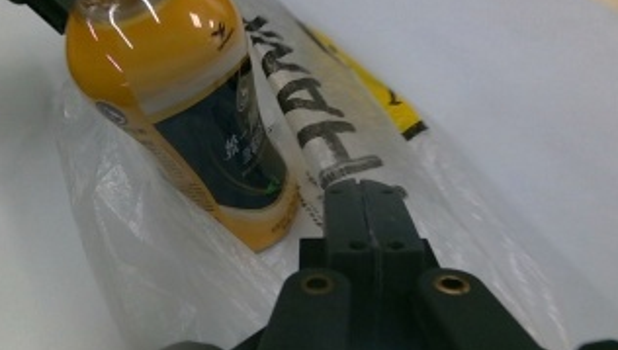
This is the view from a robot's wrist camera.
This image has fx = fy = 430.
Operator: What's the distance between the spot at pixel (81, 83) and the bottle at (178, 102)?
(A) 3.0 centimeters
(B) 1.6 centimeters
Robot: A
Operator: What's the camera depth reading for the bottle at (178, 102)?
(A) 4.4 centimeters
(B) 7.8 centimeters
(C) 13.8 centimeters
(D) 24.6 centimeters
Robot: C
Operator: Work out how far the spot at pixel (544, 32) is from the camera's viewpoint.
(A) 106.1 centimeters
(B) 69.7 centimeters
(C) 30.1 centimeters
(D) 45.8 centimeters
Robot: C
